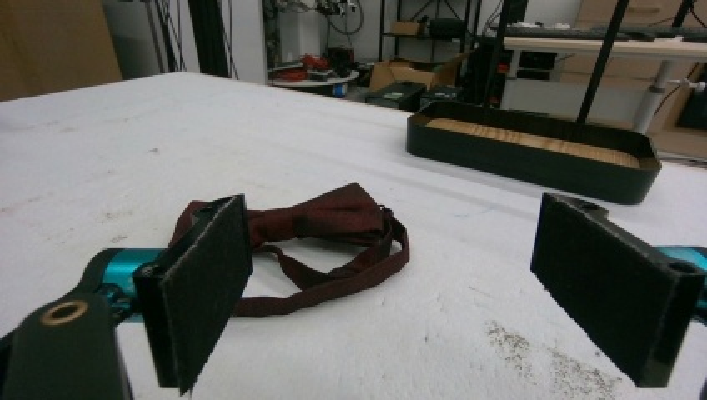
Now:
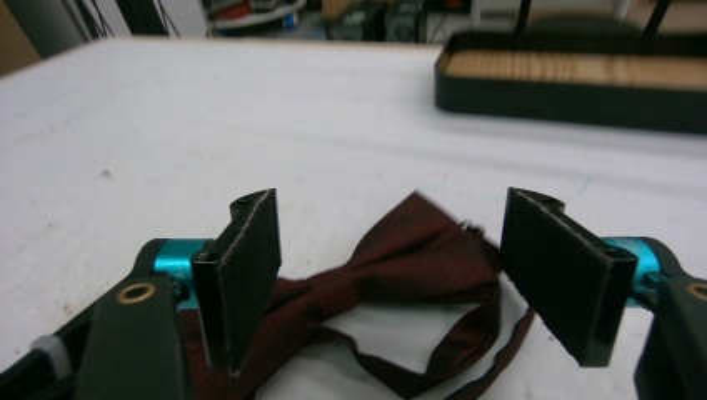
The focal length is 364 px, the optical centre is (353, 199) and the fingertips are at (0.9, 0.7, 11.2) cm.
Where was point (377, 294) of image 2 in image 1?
[305, 227]
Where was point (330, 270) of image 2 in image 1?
[279, 209]
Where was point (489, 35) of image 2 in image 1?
[462, 106]
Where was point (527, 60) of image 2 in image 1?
[487, 130]
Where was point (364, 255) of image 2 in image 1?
[305, 206]
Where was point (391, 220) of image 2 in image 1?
[330, 193]
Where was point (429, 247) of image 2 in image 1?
[348, 210]
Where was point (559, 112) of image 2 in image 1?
[491, 163]
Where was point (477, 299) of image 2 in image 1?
[370, 244]
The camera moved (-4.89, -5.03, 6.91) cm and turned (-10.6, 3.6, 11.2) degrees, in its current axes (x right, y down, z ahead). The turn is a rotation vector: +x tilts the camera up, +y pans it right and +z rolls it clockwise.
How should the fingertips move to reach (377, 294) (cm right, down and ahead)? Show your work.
In image 1: (305, 227)
Lens distortion: small
Without the rotation = (305, 227) rotated by (10.6, -3.6, -11.2) degrees = (281, 171)
Parallax in y = 171 - 294 = -123 px
Pixels from centre = 171 - 199 = -28 px
Depth = (focal length * move down - pixels from centre * move ahead) / parallax = (364 * (-5.03) - (-28) * 6.91) / (-123) = (-1830.92 - (-193.48)) / (-123) = -1637.44 / (-123) = 13.3 cm
Right of the camera = (x - centre x) * depth / focal length = (377 - 353) * 13.3 / 364 = 0.9 cm
Down from the camera = (y - centre y) * depth / focal length = (294 - 199) * 13.3 / 364 = 3.5 cm
Offset = (right, down, depth) - fingertips = (0.9, 3.5, 13.3) - (0.9, 0.7, 11.2) = (0.0, 2.8, 2.1) cm
Between the fingers? no
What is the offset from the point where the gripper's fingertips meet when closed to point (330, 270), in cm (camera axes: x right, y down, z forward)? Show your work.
In image 1: (279, 209)
Lens distortion: small
Without the rotation = (279, 209) rotated by (10.6, -3.6, -11.2) degrees = (251, 158)
Parallax in y = 158 - 270 = -112 px
Pixels from centre = 158 - 199 = -41 px
Depth = (focal length * move down - pixels from centre * move ahead) / parallax = (364 * (-5.03) - (-41) * 6.91) / (-112) = (-1830.92 - (-283.31)) / (-112) = -1547.61 / (-112) = 13.8 cm
Right of the camera = (x - centre x) * depth / focal length = (330 - 353) * 13.8 / 364 = -0.9 cm
Down from the camera = (y - centre y) * depth / focal length = (270 - 199) * 13.8 / 364 = 2.7 cm
Offset = (right, down, depth) - fingertips = (-0.9, 2.7, 13.8) - (0.9, 0.7, 11.2) = (-1.8, 2.0, 2.6) cm
Between the fingers? no
